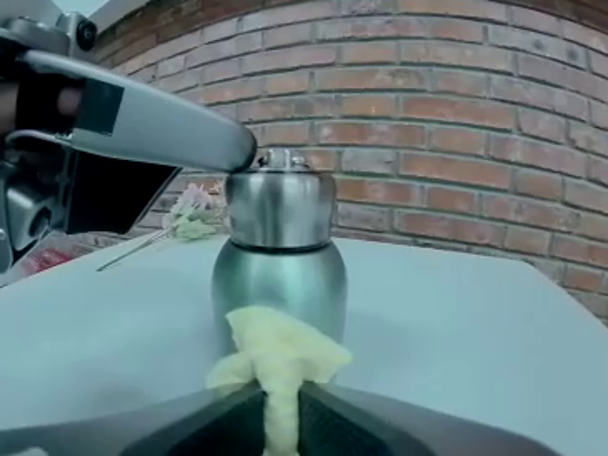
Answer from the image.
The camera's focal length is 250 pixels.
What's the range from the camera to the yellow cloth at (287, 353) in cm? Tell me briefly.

It's roughly 10.7 centimeters from the lens.

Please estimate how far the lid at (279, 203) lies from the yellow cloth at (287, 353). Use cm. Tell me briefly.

Straight line: 6.5 centimeters.

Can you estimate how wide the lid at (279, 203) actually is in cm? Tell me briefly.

I'd put it at 4.8 centimeters.

